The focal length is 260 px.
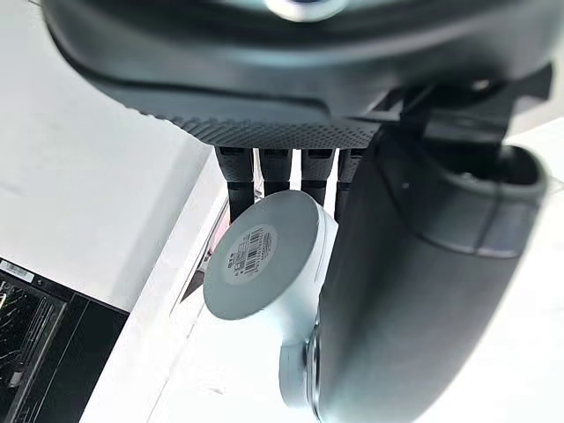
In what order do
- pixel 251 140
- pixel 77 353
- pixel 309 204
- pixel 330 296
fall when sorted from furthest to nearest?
pixel 77 353 → pixel 309 204 → pixel 251 140 → pixel 330 296

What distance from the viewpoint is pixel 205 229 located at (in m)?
0.452

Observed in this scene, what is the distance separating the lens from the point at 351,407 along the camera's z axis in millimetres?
62

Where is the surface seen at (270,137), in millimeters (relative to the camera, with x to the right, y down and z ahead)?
(-8, -31, 92)

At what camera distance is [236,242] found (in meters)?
0.129

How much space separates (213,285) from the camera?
0.122m

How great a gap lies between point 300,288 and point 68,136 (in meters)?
0.533

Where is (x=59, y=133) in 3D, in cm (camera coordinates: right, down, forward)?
(-39.2, -15.1, 43.0)

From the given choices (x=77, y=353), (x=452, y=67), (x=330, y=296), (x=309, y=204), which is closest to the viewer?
(x=452, y=67)

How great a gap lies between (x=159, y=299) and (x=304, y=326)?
381mm

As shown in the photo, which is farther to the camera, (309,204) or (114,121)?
(114,121)

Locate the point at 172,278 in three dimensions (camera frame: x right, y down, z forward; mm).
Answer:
(-194, 86, 412)

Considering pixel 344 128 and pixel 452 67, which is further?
pixel 344 128

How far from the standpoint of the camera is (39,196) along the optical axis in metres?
0.425

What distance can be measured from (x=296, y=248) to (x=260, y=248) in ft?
0.065

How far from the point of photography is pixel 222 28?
0.124 feet

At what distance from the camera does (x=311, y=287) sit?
101 millimetres

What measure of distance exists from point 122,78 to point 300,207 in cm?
8.1

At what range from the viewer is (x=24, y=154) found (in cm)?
42.4

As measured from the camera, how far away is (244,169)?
5.08 inches

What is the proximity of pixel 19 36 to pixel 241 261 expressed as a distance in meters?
0.641

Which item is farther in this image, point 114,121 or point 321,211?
point 114,121

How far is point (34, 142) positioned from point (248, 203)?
0.507m
